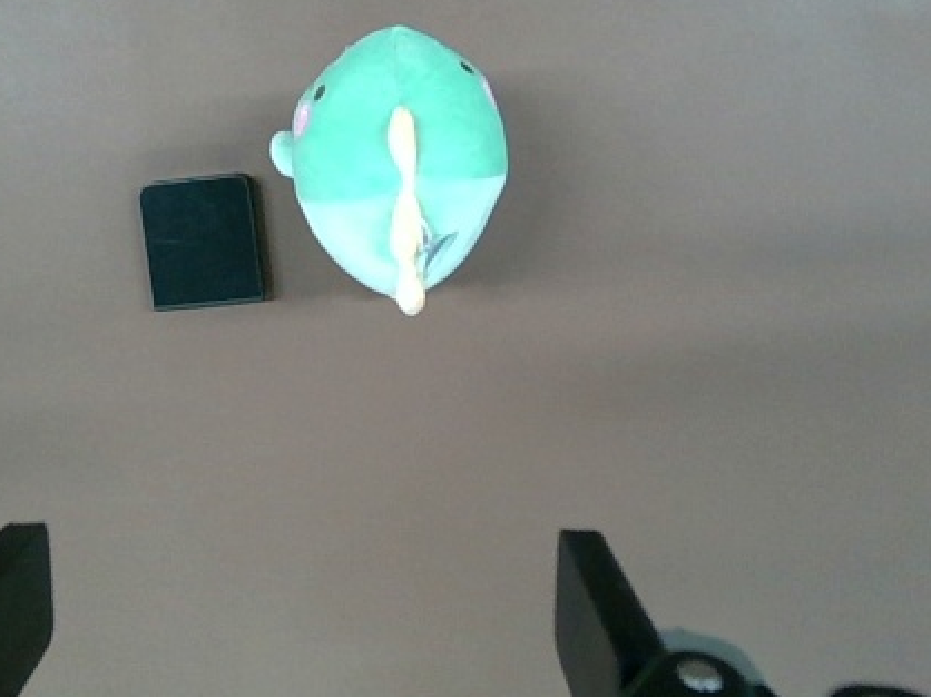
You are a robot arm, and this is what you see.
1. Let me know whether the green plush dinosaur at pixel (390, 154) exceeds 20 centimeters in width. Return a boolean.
False
